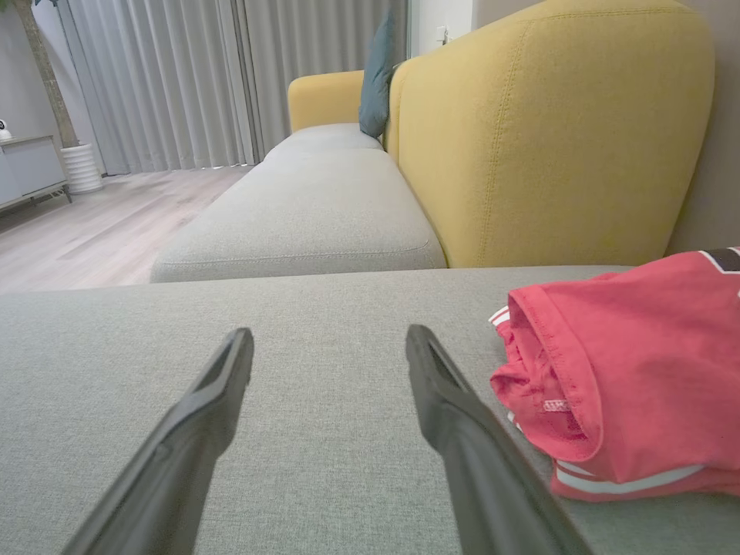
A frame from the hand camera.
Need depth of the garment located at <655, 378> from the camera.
About 20.6 centimeters
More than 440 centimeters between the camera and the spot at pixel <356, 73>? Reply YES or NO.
NO
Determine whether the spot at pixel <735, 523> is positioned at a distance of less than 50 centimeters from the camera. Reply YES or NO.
YES
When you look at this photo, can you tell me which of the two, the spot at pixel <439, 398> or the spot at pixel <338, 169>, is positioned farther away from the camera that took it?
The spot at pixel <338, 169>
